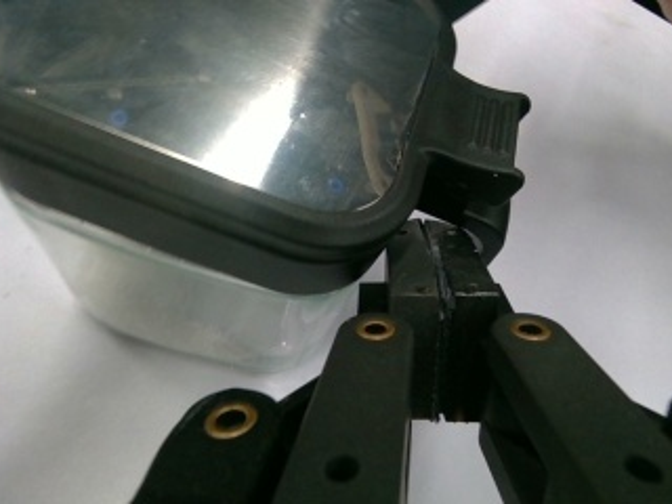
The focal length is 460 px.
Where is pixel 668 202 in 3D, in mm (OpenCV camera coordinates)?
(173, -26, 220)

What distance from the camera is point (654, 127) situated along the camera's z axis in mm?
243

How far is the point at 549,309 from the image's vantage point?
17.5 cm

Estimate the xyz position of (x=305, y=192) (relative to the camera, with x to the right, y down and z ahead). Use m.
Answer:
(-0.005, -0.009, 0.072)

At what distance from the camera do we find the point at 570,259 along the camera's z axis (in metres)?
0.189

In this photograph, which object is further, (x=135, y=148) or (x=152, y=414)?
(x=152, y=414)

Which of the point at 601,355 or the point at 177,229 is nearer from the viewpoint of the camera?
the point at 177,229

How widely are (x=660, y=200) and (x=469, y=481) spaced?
17.8 cm

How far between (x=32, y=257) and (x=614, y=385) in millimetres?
153

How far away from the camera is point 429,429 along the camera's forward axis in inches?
5.73

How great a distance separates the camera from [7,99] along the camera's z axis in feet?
0.217

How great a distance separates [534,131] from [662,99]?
4.32 inches

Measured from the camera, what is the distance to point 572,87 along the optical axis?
241mm

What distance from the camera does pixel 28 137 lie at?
0.066 metres

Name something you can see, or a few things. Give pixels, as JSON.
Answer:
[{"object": "glossy black-rimmed lid", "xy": [206, 95]}]

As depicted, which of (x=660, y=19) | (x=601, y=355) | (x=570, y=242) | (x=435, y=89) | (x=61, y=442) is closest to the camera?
(x=435, y=89)

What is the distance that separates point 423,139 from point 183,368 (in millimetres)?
97

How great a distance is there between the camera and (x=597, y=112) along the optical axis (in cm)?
23.7
